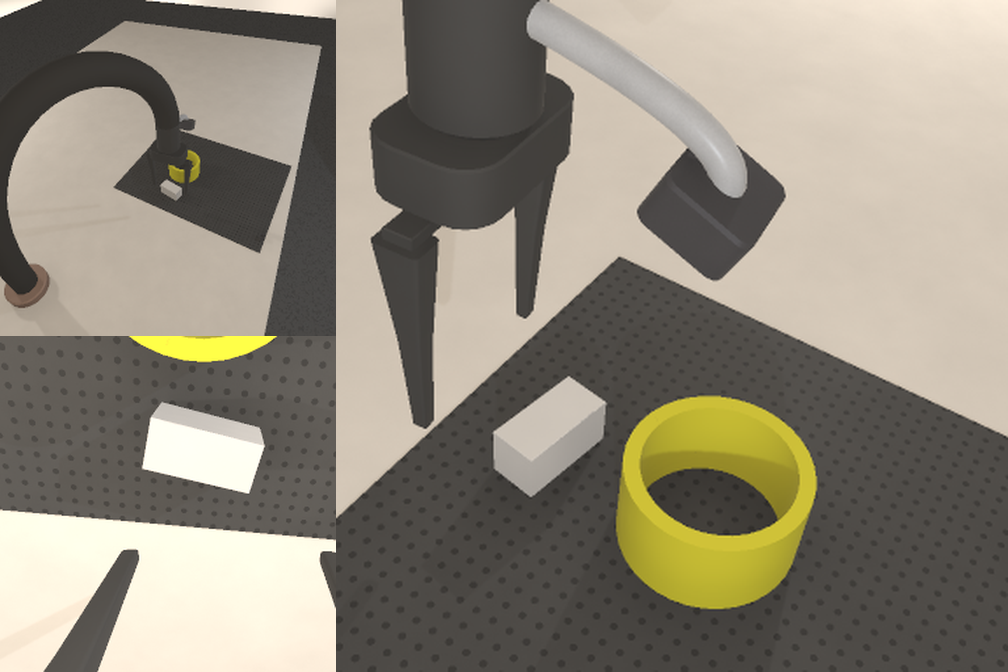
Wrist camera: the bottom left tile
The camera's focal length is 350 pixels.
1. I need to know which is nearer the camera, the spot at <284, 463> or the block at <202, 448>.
block at <202, 448>
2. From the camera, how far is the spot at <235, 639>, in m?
0.271
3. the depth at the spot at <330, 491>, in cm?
19.6
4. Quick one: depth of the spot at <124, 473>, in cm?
21.1
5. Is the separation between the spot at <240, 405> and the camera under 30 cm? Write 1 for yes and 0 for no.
1
